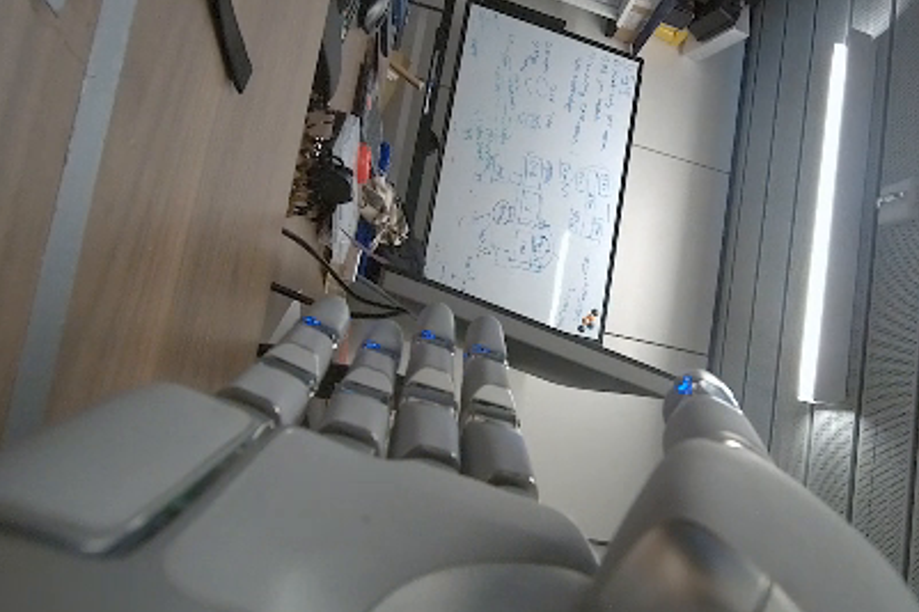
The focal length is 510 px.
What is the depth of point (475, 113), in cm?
203.6
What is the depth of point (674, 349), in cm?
240.3
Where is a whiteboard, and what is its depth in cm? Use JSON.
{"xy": [532, 166], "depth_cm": 207.4}
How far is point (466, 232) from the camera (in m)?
1.995
